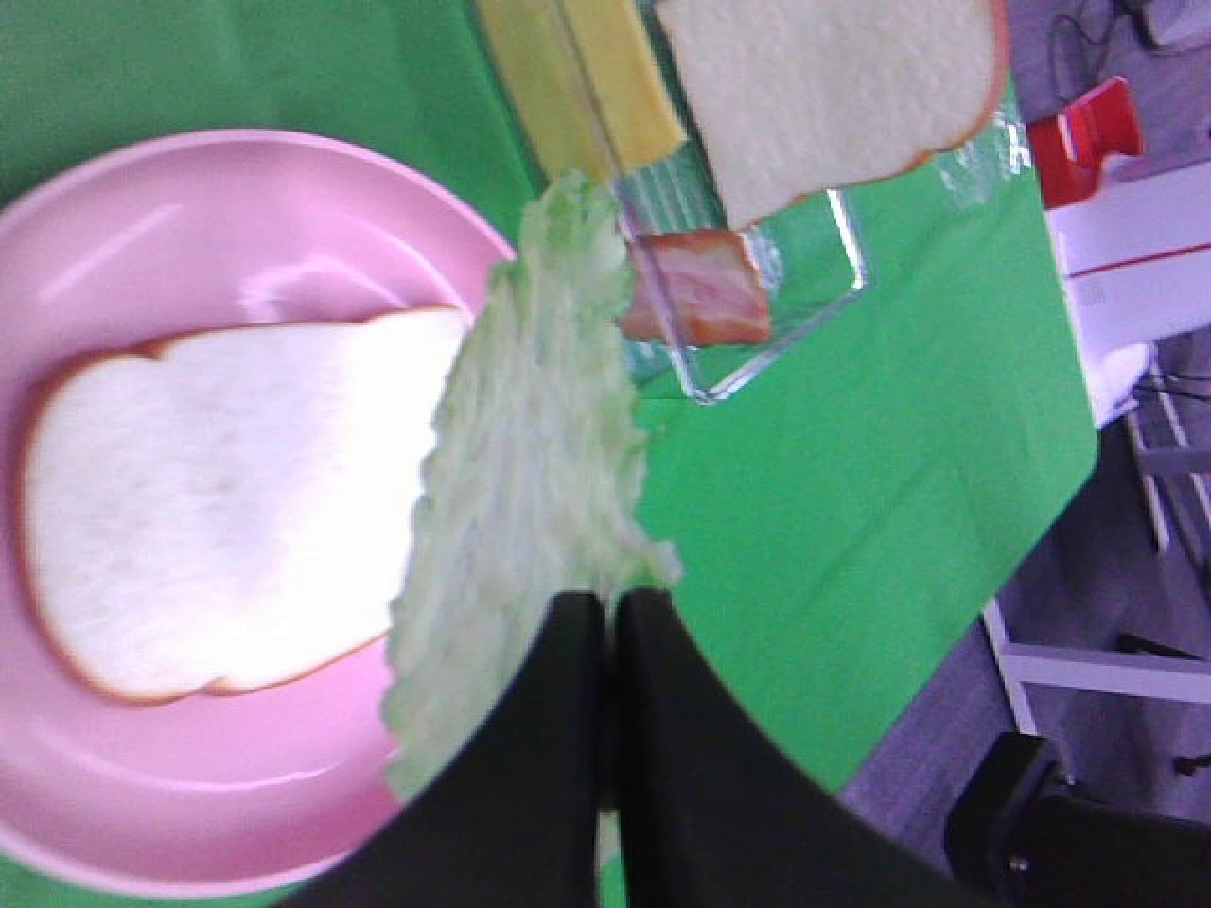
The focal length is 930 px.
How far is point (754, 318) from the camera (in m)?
0.31
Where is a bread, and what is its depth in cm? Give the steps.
Pixel: (220, 481)
Edges: (233, 330), (269, 684)
Apparent size = √((269 − 233)² + (684 − 330)²) = 356 px
Real size ≈ 9.9 cm
Depth = focal length × real size / apparent size = 930 × 9.9 / 356 = 25.9 cm
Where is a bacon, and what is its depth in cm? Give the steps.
Pixel: (712, 279)
Edges: (696, 231), (696, 345)
Apparent size = 345 − 231 = 114 px
Real size ≈ 4.3 cm
Depth = focal length × real size / apparent size = 930 × 4.3 / 114 = 35.1 cm
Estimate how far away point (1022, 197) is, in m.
0.66
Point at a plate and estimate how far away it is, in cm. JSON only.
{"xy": [199, 795], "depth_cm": 25.8}
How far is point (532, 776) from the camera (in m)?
0.08
